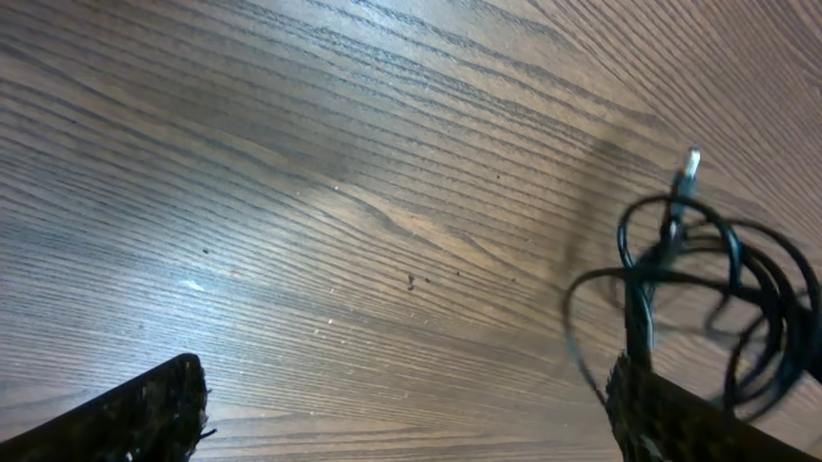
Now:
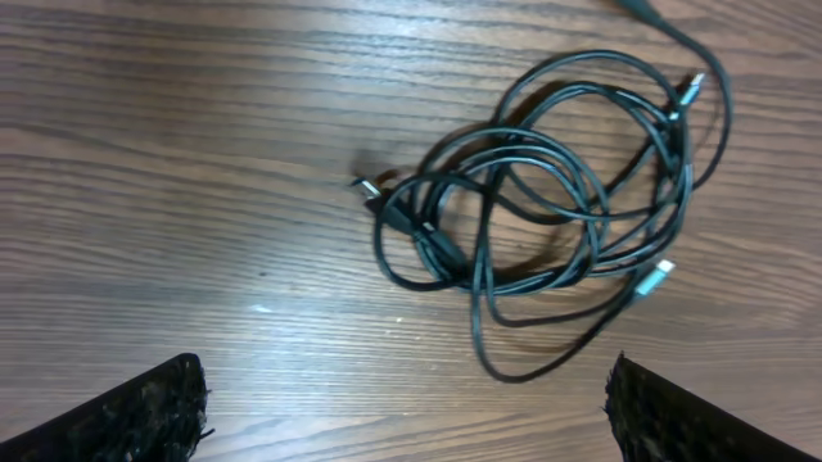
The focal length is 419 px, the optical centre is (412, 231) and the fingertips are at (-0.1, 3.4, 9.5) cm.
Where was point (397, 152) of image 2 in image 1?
[370, 163]
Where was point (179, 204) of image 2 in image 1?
[133, 161]
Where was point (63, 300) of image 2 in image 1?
out of view
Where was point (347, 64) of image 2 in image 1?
[347, 69]
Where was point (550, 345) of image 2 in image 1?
[461, 369]
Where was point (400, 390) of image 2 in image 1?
[312, 389]
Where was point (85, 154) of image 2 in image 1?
[39, 82]
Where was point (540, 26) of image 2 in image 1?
[525, 84]
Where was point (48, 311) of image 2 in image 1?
out of view
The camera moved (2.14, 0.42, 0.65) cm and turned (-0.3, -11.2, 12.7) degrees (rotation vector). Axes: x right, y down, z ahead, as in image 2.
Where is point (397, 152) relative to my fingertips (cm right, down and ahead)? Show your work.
In image 1: (370, 163)
Lens distortion: small
Corrected for the turn = (370, 163) rotated by (0.3, 11.2, -12.7) degrees = (437, 163)
Disparity in x = 437 - 397 = 40 px
Pixels from centre = 437 - 412 = 25 px
Depth = (focal length * move right - pixels from centre * move ahead) / disparity = (419 * 2.14 - 25 * 0.65) / 40 = (896.66 - 16.25) / 40 = 880.41 / 40 = 22.0 cm
Right of the camera = (x - centre x) * depth / focal length = (397 - 412) * 22.0 / 419 = -0.8 cm
Down from the camera = (y - centre y) * depth / focal length = (152 - 231) * 22.0 / 419 = -4.1 cm
Offset = (right, down, depth) - fingertips = (-0.8, -4.1, 22.0) - (-0.1, 3.4, 9.5) = (-0.7, -7.5, 12.5) cm
Between the fingers? no
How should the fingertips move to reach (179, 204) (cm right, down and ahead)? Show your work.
In image 1: (133, 161)
Lens distortion: small
Corrected for the turn = (133, 161) rotated by (0.3, 11.2, -12.7) degrees = (231, 214)
Disparity in x = 231 - 179 = 52 px
Pixels from centre = 231 - 412 = -181 px
Depth = (focal length * move right - pixels from centre * move ahead) / disparity = (419 * 2.14 - (-181) * 0.65) / 52 = (896.66 - (-117.65)) / 52 = 1014.31 / 52 = 19.5 cm
Right of the camera = (x - centre x) * depth / focal length = (179 - 412) * 19.5 / 419 = -10.8 cm
Down from the camera = (y - centre y) * depth / focal length = (204 - 231) * 19.5 / 419 = -1.3 cm
Offset = (right, down, depth) - fingertips = (-10.8, -1.3, 19.5) - (-0.1, 3.4, 9.5) = (-10.7, -4.7, 10.0) cm
Between the fingers? no
